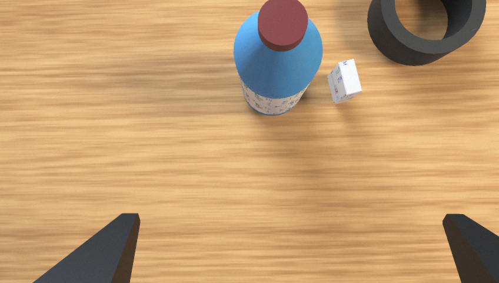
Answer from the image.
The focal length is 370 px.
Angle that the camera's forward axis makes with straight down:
3 degrees
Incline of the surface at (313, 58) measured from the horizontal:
62 degrees
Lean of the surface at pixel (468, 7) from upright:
0 degrees
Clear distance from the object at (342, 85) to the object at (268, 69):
0.03 metres
